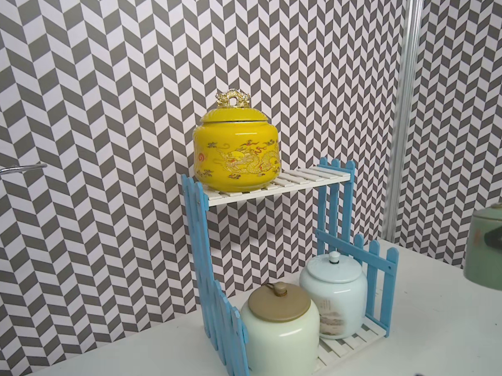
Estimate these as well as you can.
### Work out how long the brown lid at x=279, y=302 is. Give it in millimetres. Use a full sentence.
From one end to the other, the brown lid at x=279, y=302 is roughly 95 mm.

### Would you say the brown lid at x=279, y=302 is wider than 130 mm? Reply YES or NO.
NO.

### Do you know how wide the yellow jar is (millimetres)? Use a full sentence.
The yellow jar is roughly 122 mm across.

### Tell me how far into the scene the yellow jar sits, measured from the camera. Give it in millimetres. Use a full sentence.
In camera coordinates, the yellow jar has a depth of 373 mm.

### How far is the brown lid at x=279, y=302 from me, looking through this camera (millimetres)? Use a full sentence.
Seen from the camera, the brown lid at x=279, y=302 lies at a depth of 427 mm.

